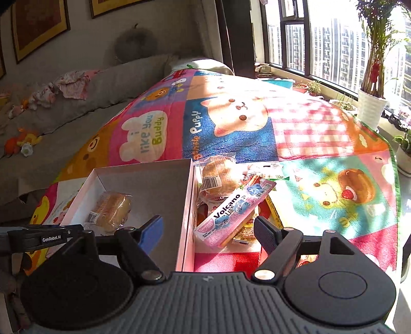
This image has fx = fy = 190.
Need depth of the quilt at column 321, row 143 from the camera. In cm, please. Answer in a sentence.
Measured from the camera, the quilt at column 321, row 143 is 36.9cm away.

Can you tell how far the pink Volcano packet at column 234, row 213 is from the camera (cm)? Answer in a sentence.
In this image, the depth of the pink Volcano packet at column 234, row 213 is roughly 24.1cm.

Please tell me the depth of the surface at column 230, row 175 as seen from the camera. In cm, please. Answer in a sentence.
Along the camera's viewing axis, the surface at column 230, row 175 is 28.3cm out.

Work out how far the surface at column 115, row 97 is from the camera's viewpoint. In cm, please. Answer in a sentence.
Looking through the camera, the surface at column 115, row 97 is about 120.3cm away.

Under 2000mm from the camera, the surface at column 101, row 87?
yes

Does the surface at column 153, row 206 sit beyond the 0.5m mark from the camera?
no

